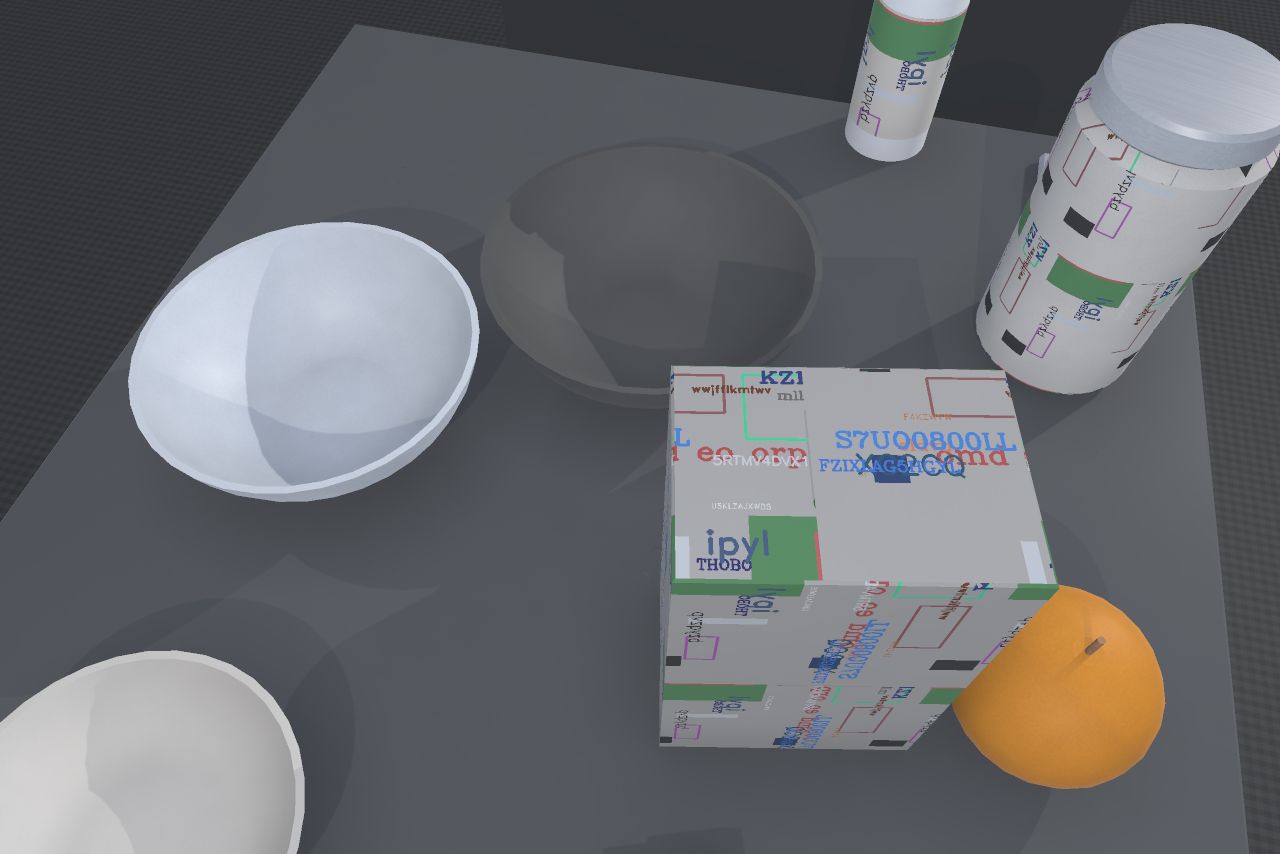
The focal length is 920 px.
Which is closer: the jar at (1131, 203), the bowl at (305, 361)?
jar

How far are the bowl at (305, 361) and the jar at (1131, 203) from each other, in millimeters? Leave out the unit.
354

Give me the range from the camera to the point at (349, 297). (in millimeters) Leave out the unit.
439

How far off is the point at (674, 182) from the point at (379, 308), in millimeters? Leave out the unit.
156

